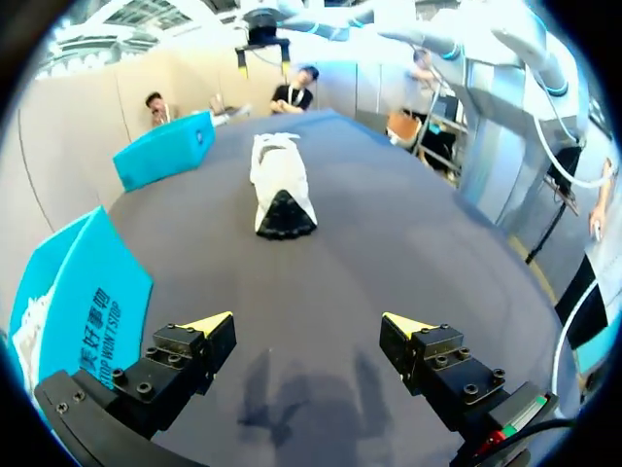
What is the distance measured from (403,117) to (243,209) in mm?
1901

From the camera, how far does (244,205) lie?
0.363 meters

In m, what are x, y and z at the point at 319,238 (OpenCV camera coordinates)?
(0.014, 0.001, 0.295)

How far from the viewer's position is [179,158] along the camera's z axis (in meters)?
0.486

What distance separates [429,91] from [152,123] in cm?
302.6

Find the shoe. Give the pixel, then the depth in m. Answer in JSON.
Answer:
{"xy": [279, 186], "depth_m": 0.241}

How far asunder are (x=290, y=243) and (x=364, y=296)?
4.97 inches

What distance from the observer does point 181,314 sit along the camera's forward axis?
205mm

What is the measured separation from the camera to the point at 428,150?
5.681 feet

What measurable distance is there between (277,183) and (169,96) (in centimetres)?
280.7

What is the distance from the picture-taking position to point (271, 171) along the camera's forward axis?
235 millimetres

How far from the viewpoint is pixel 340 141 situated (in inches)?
24.04

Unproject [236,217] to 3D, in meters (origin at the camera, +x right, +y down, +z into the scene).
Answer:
(-0.125, -0.036, 0.338)

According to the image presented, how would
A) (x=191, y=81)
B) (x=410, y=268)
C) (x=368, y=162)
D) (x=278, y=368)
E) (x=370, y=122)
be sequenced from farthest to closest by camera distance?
(x=191, y=81) → (x=370, y=122) → (x=368, y=162) → (x=410, y=268) → (x=278, y=368)

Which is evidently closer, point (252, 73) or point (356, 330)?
point (356, 330)

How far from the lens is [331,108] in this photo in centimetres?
202.4

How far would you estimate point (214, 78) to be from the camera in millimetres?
1688

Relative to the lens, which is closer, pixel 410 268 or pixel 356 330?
pixel 356 330
